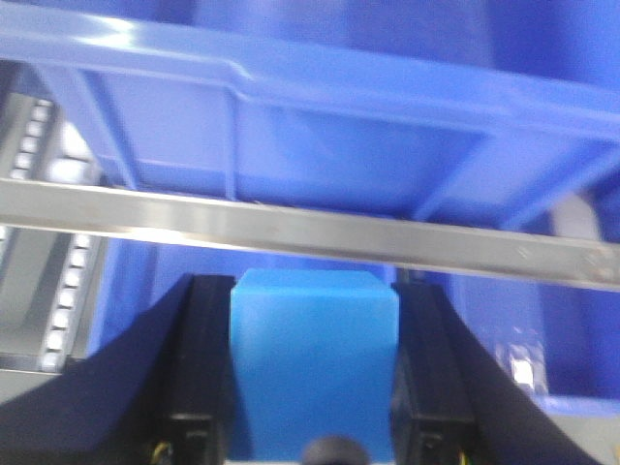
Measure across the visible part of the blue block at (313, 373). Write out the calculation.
Actual size: about 3.5 cm
Edge pixels: (312, 439), (315, 272)
Size in pixels = sqrt((315 - 312)^2 + (439 - 272)^2) = 167 px
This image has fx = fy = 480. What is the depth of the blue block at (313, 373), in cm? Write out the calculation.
Depth = focal length * actual size / size in pixels = 480 * 3.5 / 167 = 10.1 cm
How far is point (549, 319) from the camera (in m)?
0.885
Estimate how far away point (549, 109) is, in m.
0.213
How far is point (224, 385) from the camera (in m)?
0.087
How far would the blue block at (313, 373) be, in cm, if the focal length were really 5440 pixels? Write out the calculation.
Depth = focal length * actual size / size in pixels = 5440 * 3.5 / 167 = 114.0 cm
